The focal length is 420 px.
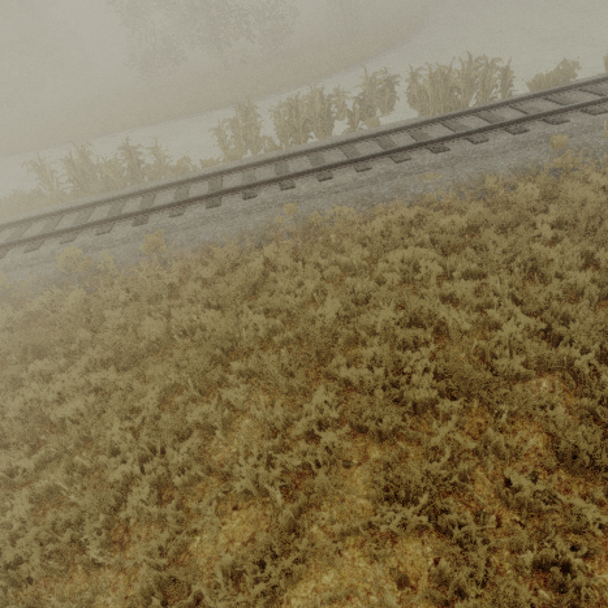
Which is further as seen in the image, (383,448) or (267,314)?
(267,314)

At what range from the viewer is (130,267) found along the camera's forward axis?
9389 mm

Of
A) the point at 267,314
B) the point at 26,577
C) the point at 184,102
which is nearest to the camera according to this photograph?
the point at 26,577

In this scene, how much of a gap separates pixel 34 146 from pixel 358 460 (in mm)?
28039

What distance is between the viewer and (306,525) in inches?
185

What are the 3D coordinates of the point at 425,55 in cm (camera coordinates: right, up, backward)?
(688, 1426, -2356)

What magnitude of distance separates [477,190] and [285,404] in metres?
6.57

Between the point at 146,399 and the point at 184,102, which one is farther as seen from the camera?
the point at 184,102

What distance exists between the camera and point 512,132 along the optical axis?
1055 cm

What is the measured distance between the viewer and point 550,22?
2435 centimetres

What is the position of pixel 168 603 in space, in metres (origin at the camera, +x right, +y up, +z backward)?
(-1.44, -3.15, -4.50)

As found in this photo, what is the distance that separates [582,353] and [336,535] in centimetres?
409

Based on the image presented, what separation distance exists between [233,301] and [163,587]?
4555 mm

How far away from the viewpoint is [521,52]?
66.3 ft

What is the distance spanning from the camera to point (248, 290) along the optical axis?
8.25 m

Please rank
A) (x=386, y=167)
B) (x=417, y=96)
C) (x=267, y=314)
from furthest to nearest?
(x=417, y=96)
(x=386, y=167)
(x=267, y=314)

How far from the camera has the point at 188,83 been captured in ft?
94.4

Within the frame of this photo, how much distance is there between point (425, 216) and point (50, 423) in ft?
27.2

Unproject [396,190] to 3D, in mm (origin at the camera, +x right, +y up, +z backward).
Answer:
(2124, 2650, -9697)

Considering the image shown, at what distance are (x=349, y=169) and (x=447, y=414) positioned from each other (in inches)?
284

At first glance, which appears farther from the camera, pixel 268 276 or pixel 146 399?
pixel 268 276

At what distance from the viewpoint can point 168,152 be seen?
18.4m

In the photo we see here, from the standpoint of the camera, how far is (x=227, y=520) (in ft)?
16.6
